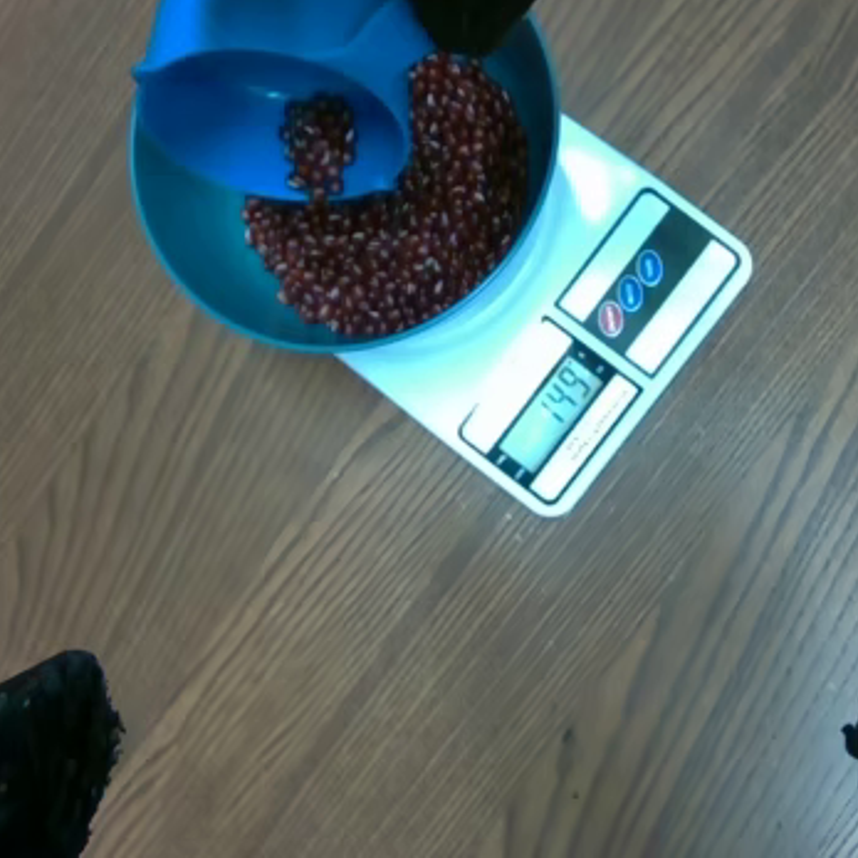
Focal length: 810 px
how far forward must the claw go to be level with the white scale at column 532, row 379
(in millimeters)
263 mm
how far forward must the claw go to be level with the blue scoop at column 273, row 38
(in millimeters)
179 mm
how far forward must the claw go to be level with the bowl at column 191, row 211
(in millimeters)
264 mm
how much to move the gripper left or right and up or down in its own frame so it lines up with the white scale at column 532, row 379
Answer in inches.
right: 0.5 in / down: 2.9 in
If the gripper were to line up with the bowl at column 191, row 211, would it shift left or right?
left
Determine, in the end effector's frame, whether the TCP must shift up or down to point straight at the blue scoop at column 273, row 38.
up
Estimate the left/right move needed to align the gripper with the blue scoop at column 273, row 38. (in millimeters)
left: 66 mm
